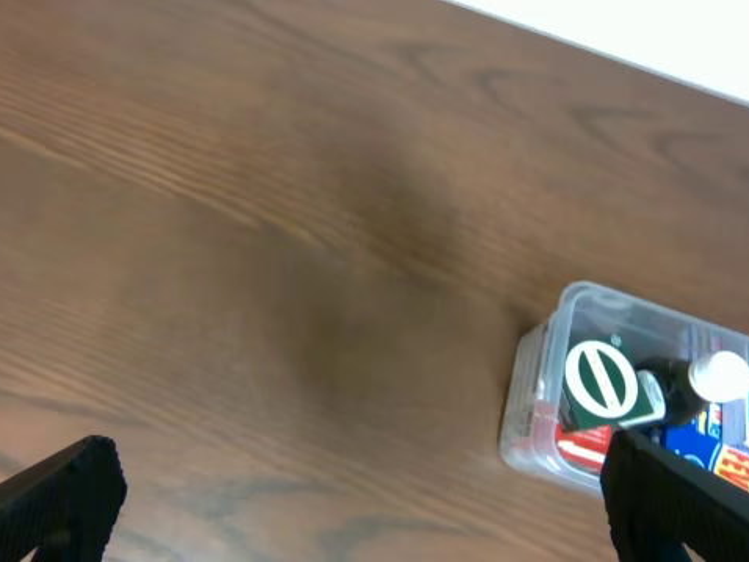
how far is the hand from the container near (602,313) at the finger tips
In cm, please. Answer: 32 centimetres
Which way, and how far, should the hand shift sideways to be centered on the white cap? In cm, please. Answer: right: 24 centimetres
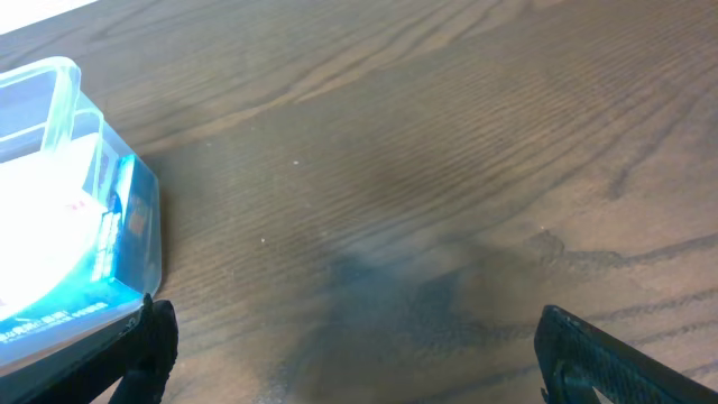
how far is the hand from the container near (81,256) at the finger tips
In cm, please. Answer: 20 centimetres
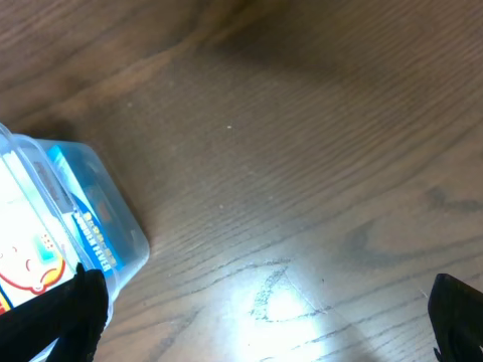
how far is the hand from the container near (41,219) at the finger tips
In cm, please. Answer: 17 centimetres
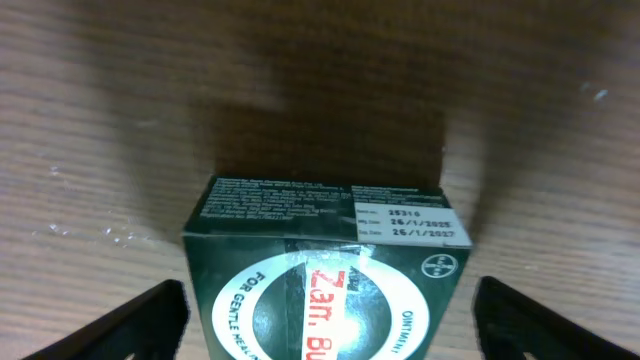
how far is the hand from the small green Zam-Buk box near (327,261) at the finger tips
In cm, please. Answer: 3 centimetres
